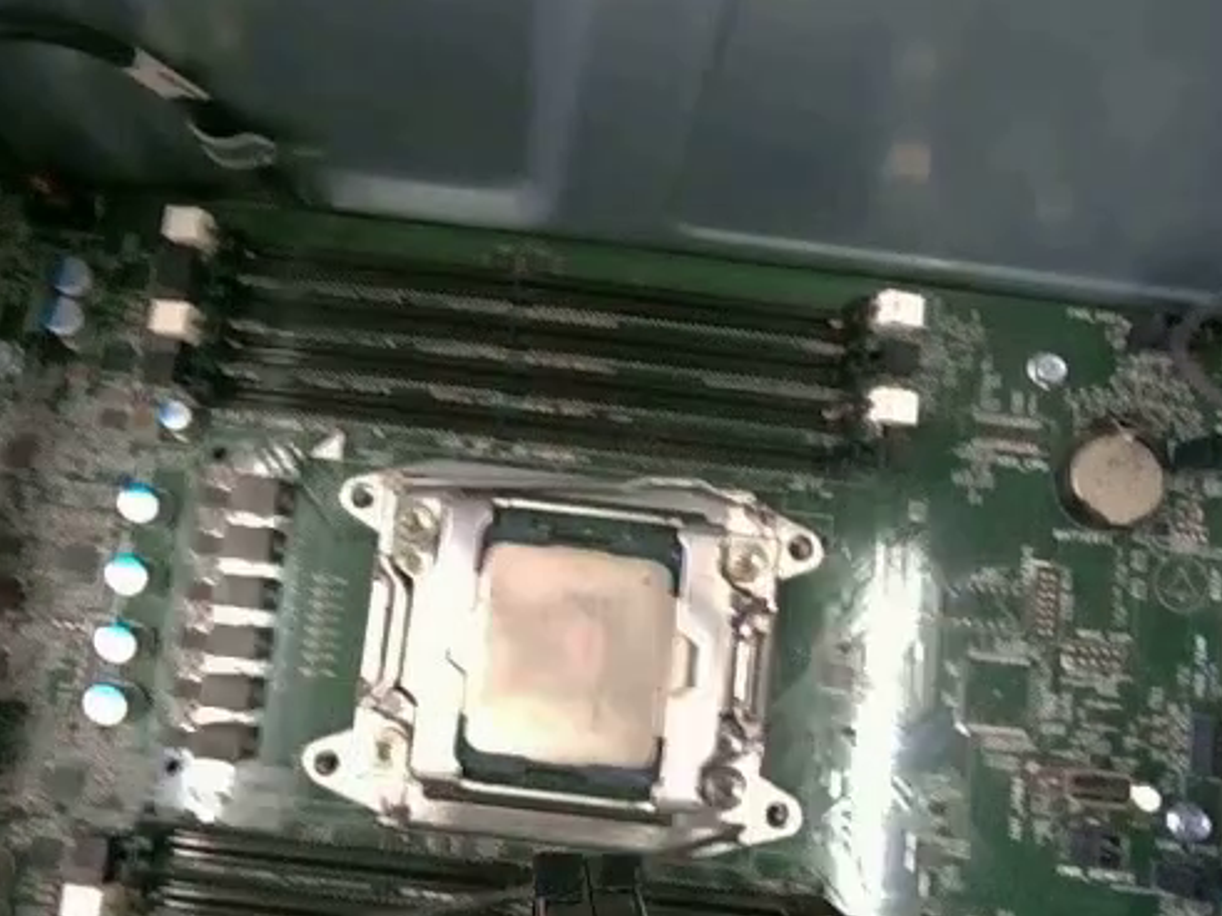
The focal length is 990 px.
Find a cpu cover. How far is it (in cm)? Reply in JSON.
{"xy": [389, 630], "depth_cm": 20.4}
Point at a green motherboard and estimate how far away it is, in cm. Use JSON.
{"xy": [984, 655], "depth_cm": 21.0}
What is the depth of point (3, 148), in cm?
19.1
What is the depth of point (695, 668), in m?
0.20
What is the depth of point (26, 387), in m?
0.21
